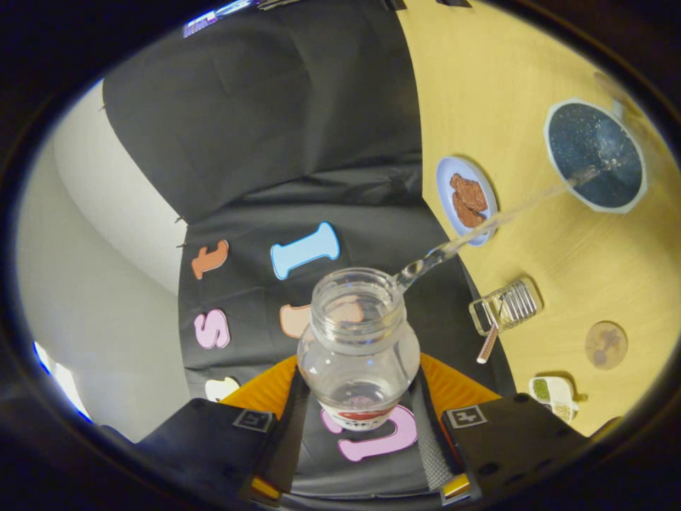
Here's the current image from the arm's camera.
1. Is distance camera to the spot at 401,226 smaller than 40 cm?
no
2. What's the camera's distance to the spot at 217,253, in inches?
43.6 in
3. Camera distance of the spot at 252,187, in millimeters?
1061 mm
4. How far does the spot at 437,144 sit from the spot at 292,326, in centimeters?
76.3 cm
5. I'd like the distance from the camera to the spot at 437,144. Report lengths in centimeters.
43.3 cm
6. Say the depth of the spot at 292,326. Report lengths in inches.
30.2 in
